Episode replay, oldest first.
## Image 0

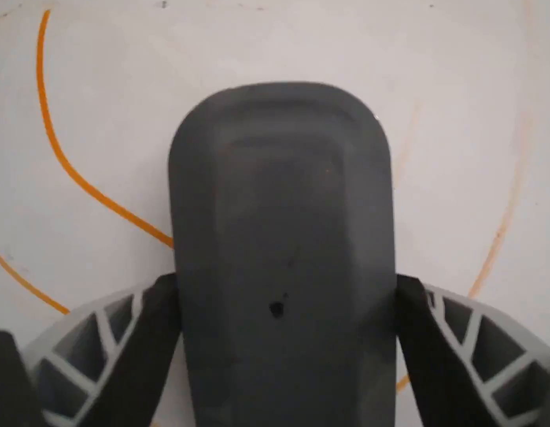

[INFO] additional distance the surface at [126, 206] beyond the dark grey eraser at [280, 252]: 3.0 centimetres
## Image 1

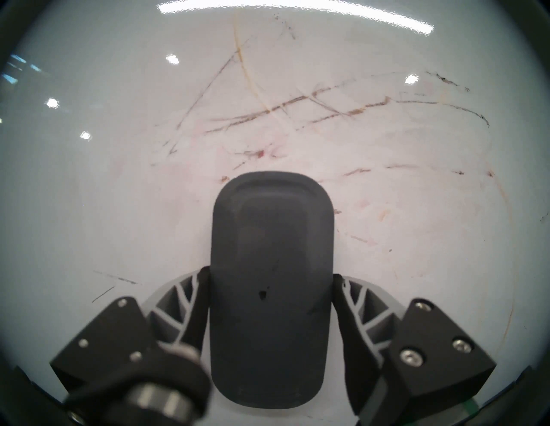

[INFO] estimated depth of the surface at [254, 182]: 9.6 centimetres
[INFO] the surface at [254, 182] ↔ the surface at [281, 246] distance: 3.1 centimetres
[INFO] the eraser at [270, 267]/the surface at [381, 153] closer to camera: the eraser at [270, 267]
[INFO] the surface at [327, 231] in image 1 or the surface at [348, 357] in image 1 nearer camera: the surface at [348, 357] in image 1
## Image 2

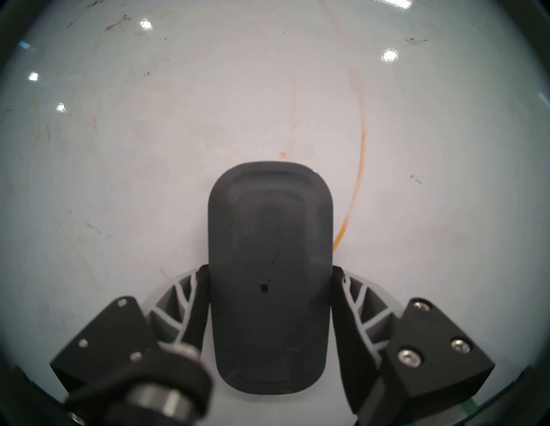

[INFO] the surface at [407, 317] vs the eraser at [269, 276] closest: the surface at [407, 317]
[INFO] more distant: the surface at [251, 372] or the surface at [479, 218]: the surface at [479, 218]
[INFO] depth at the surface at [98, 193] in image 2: 11.2 centimetres
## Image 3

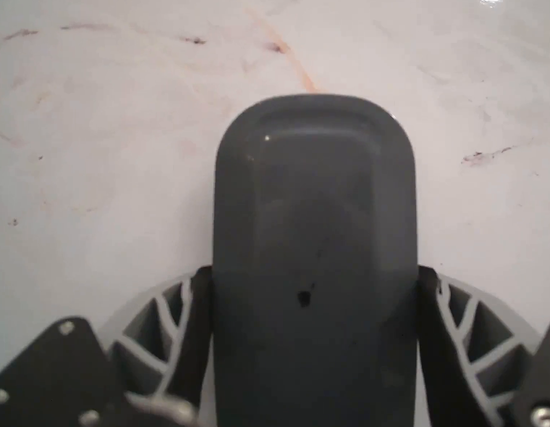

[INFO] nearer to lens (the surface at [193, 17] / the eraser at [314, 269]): the eraser at [314, 269]
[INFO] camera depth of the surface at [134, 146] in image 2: 11.2 centimetres
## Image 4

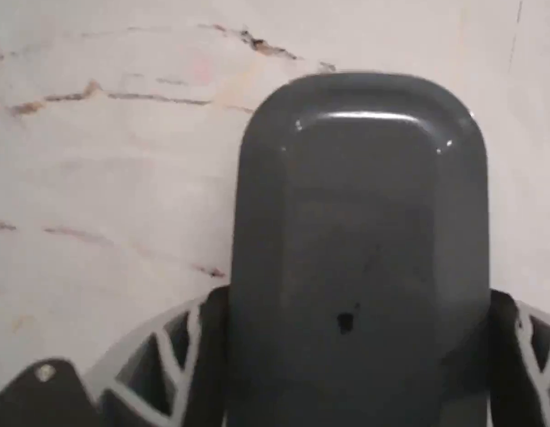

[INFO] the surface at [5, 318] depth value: 13.8 centimetres
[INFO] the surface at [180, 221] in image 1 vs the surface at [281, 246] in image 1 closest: the surface at [281, 246] in image 1
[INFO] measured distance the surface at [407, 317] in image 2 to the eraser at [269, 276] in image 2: 5.5 centimetres
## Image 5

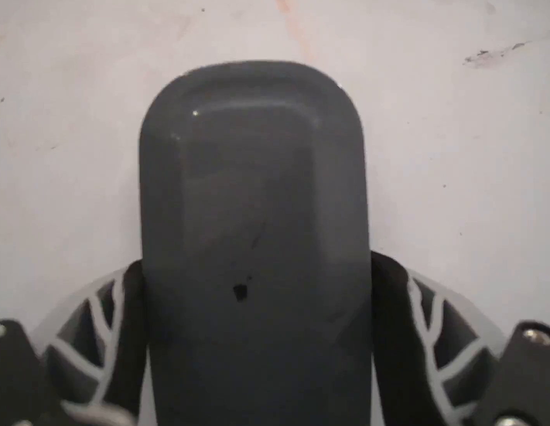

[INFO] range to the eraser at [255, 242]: 9.4 centimetres
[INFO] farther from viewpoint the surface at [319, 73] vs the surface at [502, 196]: the surface at [502, 196]
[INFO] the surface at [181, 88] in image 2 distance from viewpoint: 11.1 centimetres
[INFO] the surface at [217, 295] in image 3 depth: 10.3 centimetres
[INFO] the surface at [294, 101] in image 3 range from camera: 9.5 centimetres
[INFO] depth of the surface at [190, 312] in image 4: 10.1 centimetres
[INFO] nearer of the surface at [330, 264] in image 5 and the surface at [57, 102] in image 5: the surface at [330, 264] in image 5
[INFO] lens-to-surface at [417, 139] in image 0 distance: 11.8 centimetres
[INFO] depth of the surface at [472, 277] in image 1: 11.5 centimetres
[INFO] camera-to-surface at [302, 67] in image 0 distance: 11.5 centimetres
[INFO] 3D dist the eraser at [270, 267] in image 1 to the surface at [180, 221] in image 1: 6.5 centimetres
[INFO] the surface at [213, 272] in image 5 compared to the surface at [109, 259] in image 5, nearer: the surface at [213, 272] in image 5
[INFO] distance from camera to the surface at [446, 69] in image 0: 11.4 centimetres
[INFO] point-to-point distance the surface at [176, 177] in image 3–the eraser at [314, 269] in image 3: 6.0 centimetres
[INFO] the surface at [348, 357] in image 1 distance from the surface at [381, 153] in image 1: 10.8 centimetres
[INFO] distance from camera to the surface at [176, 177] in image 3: 12.5 centimetres
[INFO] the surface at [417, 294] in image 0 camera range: 9.4 centimetres
